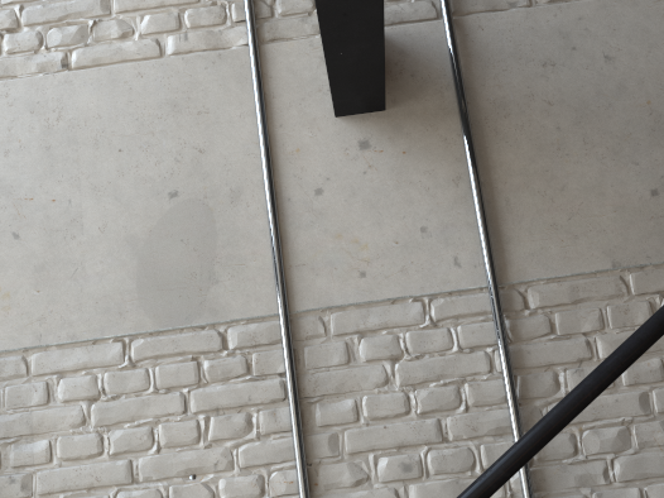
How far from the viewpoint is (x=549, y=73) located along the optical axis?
3153mm

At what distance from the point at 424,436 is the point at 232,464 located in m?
0.51

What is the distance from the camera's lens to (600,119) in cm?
313

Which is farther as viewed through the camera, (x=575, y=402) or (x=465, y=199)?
(x=465, y=199)

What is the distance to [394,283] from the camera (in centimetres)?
308

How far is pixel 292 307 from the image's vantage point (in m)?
3.09

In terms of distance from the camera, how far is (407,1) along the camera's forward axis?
3222 mm

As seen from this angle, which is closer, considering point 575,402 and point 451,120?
point 575,402

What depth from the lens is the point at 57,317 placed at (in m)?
3.11

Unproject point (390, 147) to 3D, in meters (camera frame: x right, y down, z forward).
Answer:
(0.17, -0.29, 3.14)

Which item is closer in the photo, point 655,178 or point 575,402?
point 575,402

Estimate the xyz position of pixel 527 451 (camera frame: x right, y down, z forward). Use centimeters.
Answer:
(35, 36, 209)

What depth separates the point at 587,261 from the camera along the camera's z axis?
121 inches

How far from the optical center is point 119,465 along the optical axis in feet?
9.99

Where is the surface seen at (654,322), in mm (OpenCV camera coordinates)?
(600, 135, 2115)

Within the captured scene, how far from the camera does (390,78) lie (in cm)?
318

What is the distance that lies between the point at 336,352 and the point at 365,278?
0.69 ft

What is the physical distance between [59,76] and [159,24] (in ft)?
1.07

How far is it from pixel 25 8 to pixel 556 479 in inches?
79.0

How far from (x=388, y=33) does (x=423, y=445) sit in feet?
3.77

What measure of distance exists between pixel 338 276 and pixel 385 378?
0.30 meters
